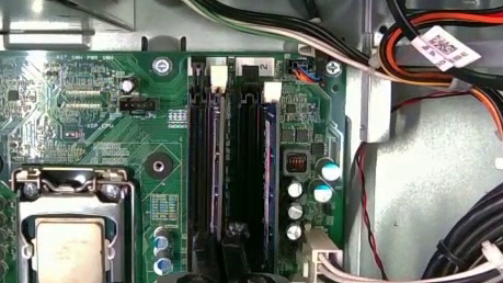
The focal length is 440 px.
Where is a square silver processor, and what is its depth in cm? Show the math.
Pixel: (69, 245)
Opposite edges: (34, 255), (105, 255)
Span in the image = 105 - 34 = 71 px
Actual span ≈ 3.1 cm
Depth = focal length × actual span / span in the image = 440 × 3.1 / 71 = 19.2 cm
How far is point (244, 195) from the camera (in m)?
0.175
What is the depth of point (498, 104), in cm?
15.4
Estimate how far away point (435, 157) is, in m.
0.201
